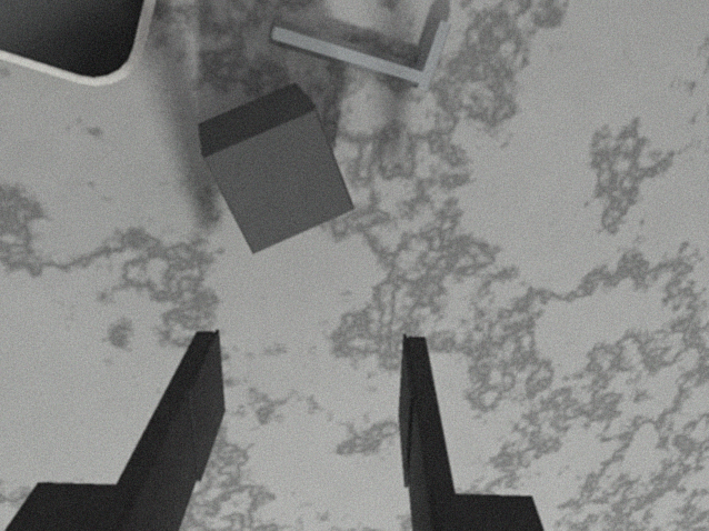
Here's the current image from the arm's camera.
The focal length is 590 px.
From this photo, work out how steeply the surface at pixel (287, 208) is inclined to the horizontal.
0 degrees

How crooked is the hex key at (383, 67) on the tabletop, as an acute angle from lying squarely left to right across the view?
18 degrees

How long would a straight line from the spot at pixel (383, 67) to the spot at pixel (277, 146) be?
3.7 cm

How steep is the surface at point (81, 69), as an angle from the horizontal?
2 degrees

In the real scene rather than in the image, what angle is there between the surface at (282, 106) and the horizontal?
90 degrees

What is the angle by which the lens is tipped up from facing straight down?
32 degrees

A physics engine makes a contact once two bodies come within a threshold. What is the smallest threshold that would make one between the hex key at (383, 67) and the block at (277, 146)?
0.7 cm

